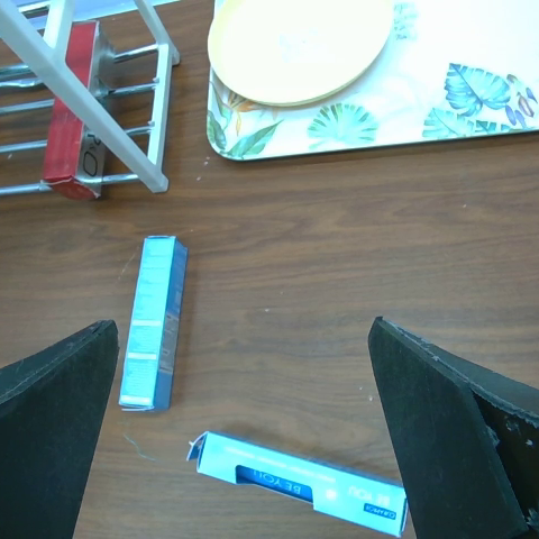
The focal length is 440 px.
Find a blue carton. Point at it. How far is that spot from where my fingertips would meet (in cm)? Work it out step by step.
Where the fingertips would meet: pixel (241, 329), depth ~ 14.9 cm
Blue carton: pixel (145, 392), depth ~ 38.3 cm
Ahead = object depth - fingertip depth = 38.3 - 14.9 = 23.4 cm
Right of the fingertips ~ -8.6 cm
Down from the fingertips ~ 8.3 cm
Total distance = sqrt(ahead**2 + right**2 + down**2) = sqrt(23.4**2 + (-8.6)**2 + 8.3**2) = 26.3 cm
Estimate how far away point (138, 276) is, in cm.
42.0
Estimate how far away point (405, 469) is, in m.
0.117
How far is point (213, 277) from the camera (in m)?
0.441
